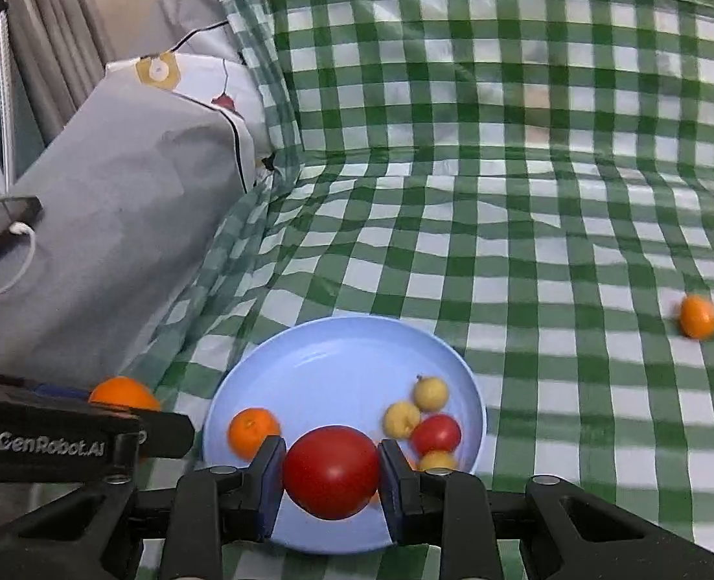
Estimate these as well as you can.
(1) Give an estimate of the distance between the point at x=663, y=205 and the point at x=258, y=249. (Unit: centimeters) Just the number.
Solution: 46.2
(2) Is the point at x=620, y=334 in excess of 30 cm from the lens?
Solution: Yes.
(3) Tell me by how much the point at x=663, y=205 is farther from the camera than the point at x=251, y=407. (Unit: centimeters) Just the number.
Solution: 12.2
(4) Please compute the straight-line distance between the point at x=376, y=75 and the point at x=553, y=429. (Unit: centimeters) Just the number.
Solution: 47.9
